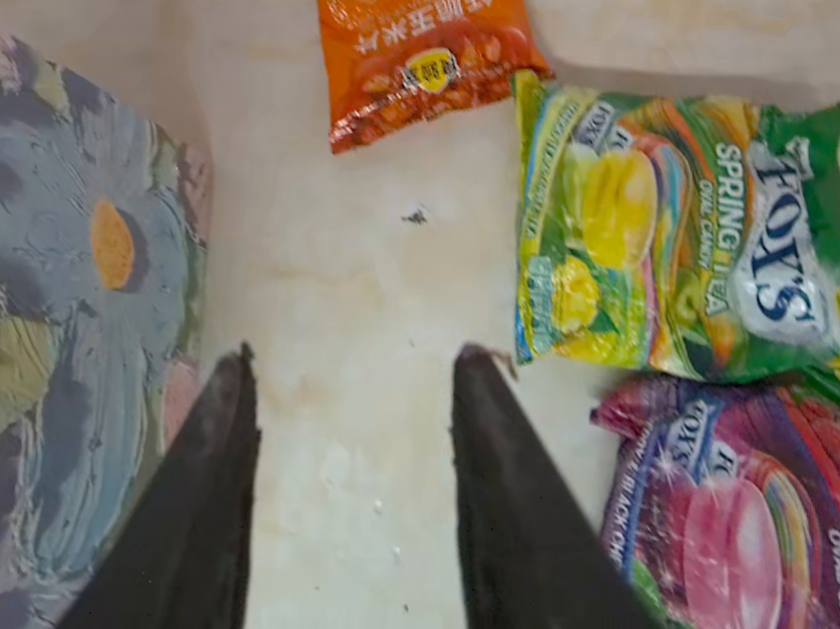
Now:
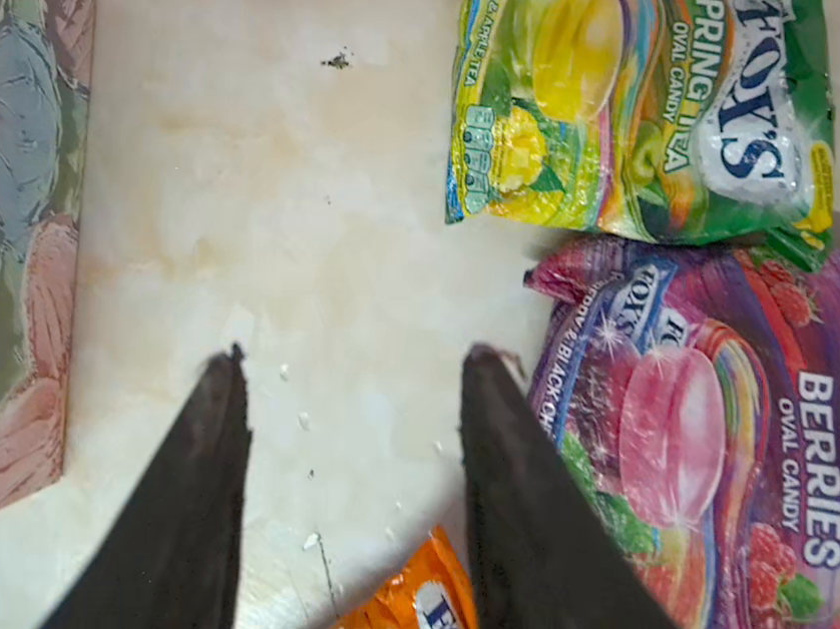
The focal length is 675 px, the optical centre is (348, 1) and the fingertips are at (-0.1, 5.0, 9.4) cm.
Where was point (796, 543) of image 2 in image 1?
out of view
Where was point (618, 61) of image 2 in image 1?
[655, 215]
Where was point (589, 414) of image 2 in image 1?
[654, 542]
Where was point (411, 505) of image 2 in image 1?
out of view
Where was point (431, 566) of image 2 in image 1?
out of view
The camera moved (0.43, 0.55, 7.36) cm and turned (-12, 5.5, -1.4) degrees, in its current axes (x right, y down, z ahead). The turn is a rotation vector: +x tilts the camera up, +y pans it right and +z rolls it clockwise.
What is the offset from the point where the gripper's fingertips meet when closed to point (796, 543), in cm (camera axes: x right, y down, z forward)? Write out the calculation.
Same point in image 1: out of view, so can't triangulate
Depth by eye ≈ 21.2 cm
Right of the camera ≈ 14.1 cm
Down from the camera ≈ 16.0 cm
From the fingertips = (right, down, depth) − fingertips = (14.1, 16.0, 21.2) − (-0.1, 5.0, 9.4) = (14.2, 11.0, 11.8) cm
If I closed now, would that point be between the fingertips? no
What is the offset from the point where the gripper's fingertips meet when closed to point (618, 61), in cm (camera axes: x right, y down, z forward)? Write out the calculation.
Same point in image 1: (655, 215)
Lens distortion: small
Without the rotation = (655, 215) rotated by (12, -5.5, 1.4) degrees = (566, 68)
Parallax in x = 566 − 618 = -52 px
Pixels from centre = 566 − 348 = 218 px
Depth = (focal length × move right − pixels from centre × move ahead) / parallax = (675 × 0.43 − 218 × 7.36) / (-52) = (290.25 − 1604.48) / (-52) = -1314.23 / (-52) = 25.3 cm
Right of the camera = (x − centre x) × depth / focal length = (618 − 348) × 25.3 / 675 = 10.1 cm
Down from the camera = (y − centre y) × depth / focal length = (61 − 1) × 25.3 / 675 = 2.2 cm
From the fingertips = (right, down, depth) − fingertips = (10.1, 2.2, 25.3) − (-0.1, 5.0, 9.4) = (10.2, -2.8, 15.9) cm
If I closed now, would that point be between the fingertips? no
